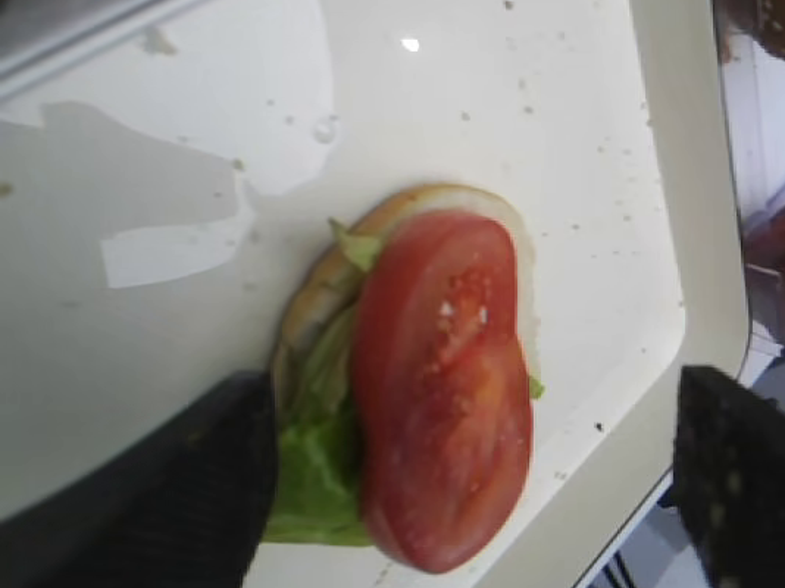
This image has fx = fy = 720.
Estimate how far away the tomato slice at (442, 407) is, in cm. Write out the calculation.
True size ~ 8.9 cm
Endpoints: (427, 213), (455, 566)
Size in pixels = sqrt((455 - 427)**2 + (566 - 213)**2) = 354 px
Distance = focal length * true size / size in pixels = 720 * 8.9 / 354 = 18.1 cm
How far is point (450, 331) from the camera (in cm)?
17.6
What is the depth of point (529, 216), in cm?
22.5
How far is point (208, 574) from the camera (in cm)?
9.4
